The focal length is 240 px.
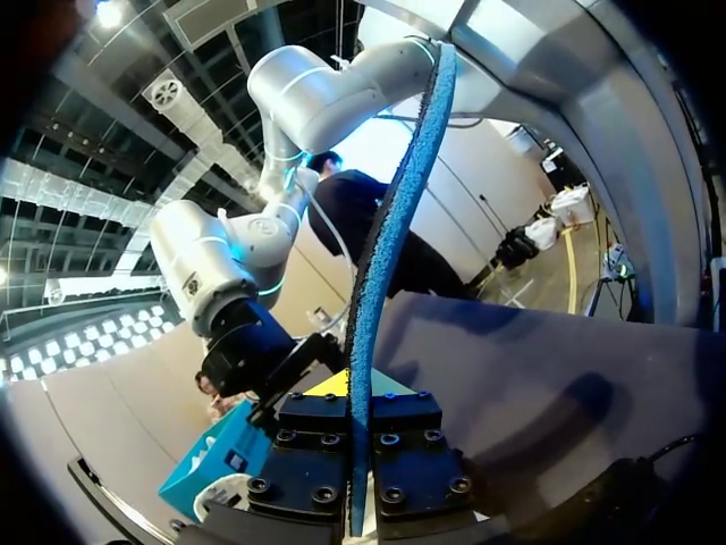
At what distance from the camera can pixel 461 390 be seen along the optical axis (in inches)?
11.09

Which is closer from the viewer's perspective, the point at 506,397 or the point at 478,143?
the point at 506,397

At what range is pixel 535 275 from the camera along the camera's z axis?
1.53 m

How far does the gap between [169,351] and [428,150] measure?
2.87 metres

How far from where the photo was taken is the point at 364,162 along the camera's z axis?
1581 mm

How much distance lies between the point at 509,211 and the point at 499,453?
8.285 ft

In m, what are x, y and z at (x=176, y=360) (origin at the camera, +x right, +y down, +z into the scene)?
(-1.955, 0.871, 1.870)

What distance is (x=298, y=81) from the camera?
0.770 feet

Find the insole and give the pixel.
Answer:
(391,251)

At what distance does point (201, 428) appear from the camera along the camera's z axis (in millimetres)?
1562

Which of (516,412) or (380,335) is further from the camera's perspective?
(380,335)

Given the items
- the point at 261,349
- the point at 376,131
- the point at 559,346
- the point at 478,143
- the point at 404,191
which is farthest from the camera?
the point at 478,143

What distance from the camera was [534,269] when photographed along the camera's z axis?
5.241 ft

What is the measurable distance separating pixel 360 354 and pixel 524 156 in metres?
2.96

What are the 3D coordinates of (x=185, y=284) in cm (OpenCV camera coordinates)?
(-18.8, 0.7, 20.7)

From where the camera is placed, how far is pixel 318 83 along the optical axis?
0.786 ft

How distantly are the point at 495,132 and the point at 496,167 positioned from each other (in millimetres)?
435

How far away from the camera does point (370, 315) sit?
0.227 feet
